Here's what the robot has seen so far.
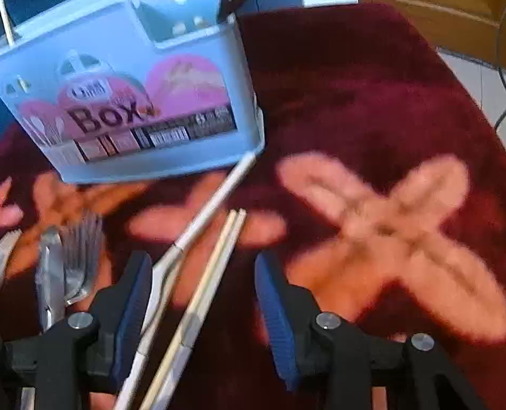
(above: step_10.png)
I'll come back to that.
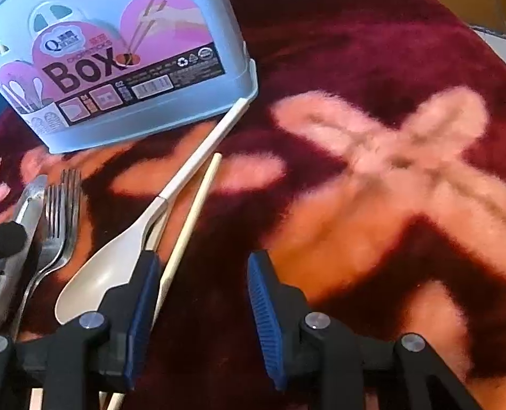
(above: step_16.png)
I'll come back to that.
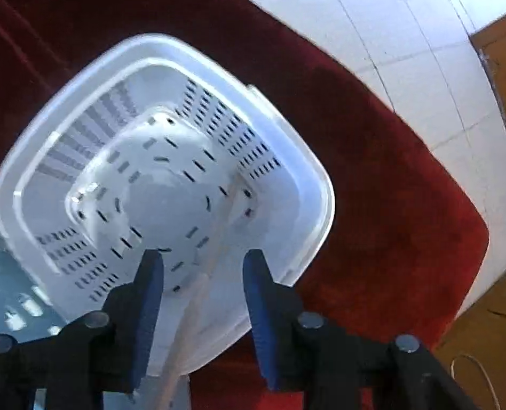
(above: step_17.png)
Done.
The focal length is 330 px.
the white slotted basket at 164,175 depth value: 21.1 centimeters
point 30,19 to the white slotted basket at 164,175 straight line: 17.8 centimeters
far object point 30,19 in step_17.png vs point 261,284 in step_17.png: point 30,19 in step_17.png
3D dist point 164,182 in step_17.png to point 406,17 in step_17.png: 112.8 centimeters
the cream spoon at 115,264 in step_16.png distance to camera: 14.3 centimeters
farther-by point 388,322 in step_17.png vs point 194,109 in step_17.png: 7.1 centimeters
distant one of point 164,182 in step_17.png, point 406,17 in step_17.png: point 406,17 in step_17.png
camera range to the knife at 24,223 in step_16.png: 16.7 centimeters
